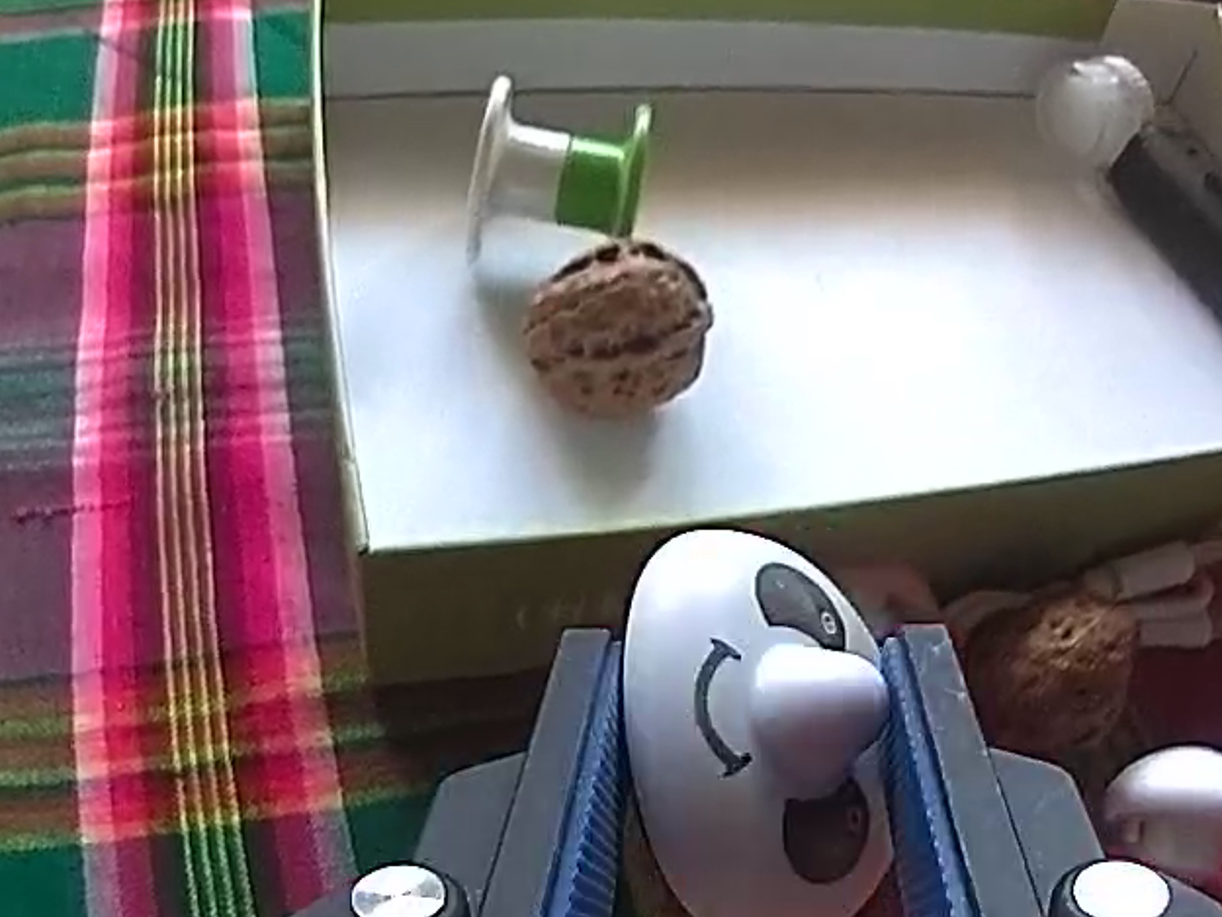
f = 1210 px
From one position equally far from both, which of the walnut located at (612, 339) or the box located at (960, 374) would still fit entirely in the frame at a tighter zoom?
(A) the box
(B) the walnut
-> B
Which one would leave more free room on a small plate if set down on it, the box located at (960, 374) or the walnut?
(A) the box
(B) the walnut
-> B
